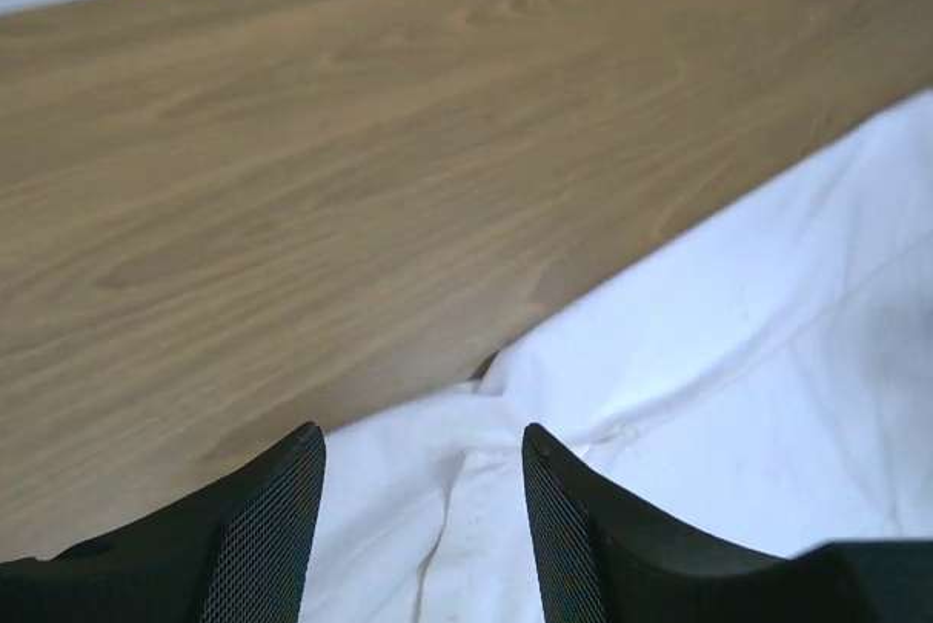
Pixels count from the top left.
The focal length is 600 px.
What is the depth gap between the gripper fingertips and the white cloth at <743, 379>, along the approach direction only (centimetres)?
15.3
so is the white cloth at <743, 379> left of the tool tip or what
No.
